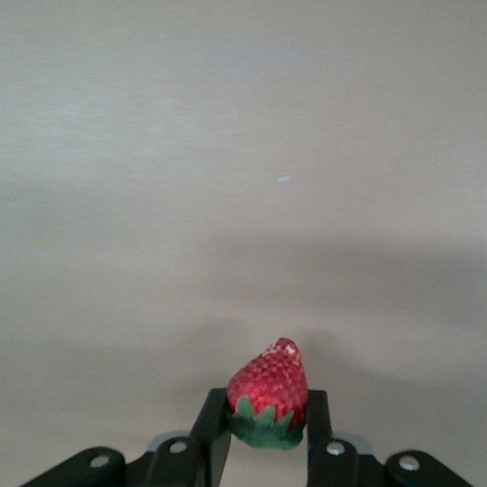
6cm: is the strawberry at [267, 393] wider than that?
Nope.
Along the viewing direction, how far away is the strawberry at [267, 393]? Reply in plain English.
Along the camera's viewing axis, the strawberry at [267, 393] is 5.4in out.
